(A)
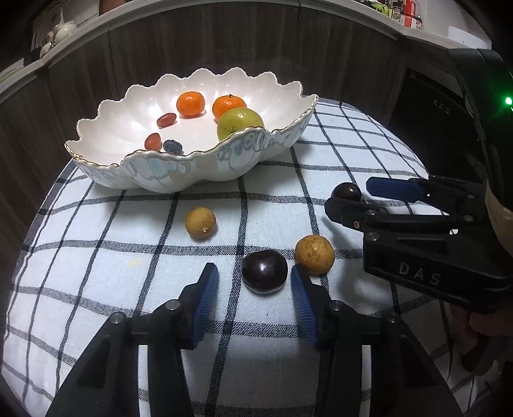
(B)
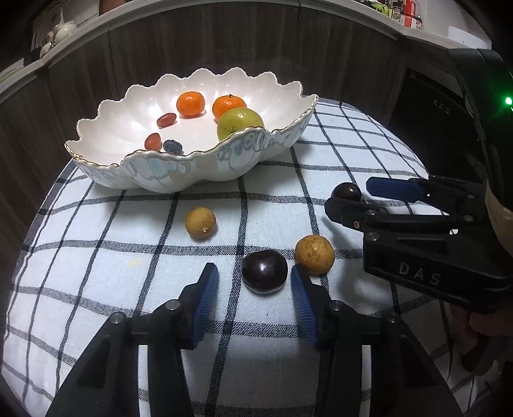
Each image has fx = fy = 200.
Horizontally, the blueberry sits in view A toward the left.
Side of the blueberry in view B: left.
